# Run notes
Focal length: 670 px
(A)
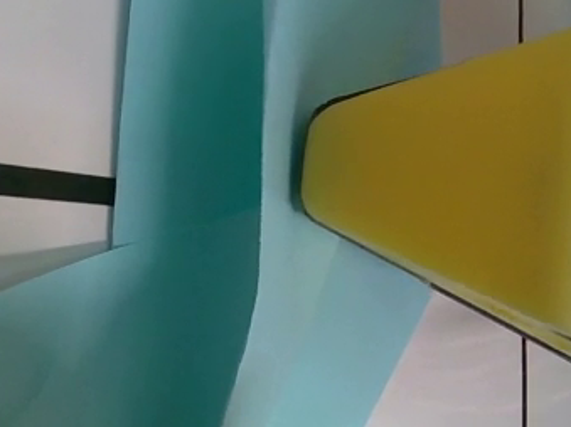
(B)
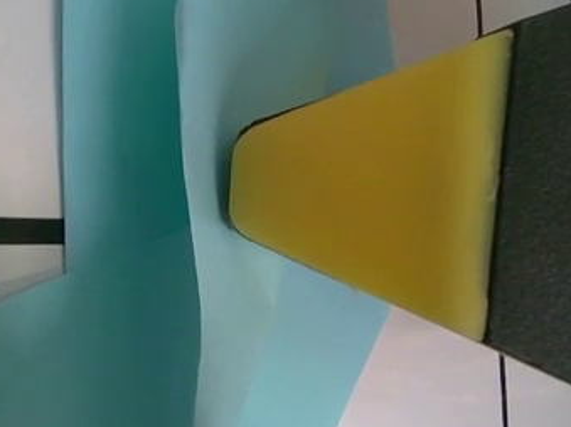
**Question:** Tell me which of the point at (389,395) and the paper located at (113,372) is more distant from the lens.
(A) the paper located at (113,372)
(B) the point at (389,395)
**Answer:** B

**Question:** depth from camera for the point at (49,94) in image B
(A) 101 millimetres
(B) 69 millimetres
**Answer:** A

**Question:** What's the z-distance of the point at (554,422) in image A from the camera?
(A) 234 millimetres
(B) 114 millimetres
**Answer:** A

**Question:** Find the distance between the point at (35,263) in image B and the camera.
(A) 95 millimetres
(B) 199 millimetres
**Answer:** A

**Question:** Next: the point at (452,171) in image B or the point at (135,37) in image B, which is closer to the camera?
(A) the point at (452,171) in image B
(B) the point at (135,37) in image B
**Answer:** A

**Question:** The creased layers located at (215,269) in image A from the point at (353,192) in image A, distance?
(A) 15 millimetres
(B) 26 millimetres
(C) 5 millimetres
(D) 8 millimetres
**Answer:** B

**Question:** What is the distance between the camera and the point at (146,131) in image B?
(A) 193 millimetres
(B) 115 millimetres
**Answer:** B

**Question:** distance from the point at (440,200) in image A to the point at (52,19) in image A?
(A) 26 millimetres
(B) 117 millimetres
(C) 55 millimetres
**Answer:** C

